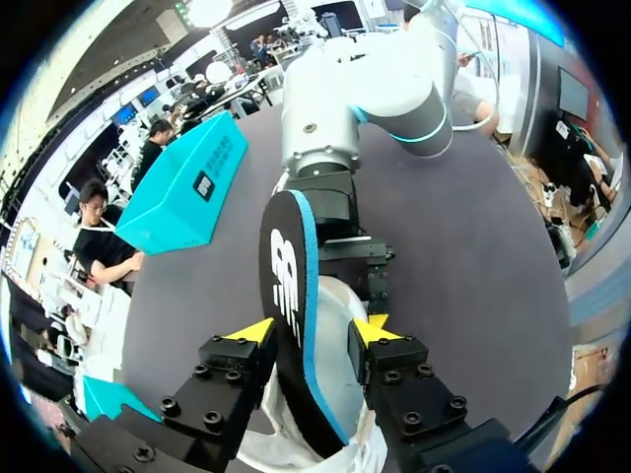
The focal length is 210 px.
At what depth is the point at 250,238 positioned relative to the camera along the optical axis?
1.196 feet

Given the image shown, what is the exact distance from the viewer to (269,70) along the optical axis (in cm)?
165.0

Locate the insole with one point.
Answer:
[285, 286]

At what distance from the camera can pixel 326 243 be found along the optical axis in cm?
20.9

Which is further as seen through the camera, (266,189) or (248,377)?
(266,189)

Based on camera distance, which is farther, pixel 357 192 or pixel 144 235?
pixel 144 235

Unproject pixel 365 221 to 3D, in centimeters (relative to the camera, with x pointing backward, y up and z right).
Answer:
(-30.8, 3.0, 7.8)

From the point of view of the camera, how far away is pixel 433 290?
0.225 meters

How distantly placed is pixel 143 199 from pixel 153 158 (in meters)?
1.311

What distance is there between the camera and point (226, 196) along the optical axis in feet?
1.523

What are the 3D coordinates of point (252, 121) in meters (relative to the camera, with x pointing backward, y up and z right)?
(-0.697, 0.469, -0.239)

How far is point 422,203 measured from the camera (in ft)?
0.954

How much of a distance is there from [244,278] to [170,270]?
0.239 m

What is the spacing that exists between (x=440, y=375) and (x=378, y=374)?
0.188 meters

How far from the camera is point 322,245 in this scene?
21.0 cm

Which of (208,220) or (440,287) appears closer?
(440,287)

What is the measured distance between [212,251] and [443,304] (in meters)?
0.404

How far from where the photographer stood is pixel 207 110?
1463mm
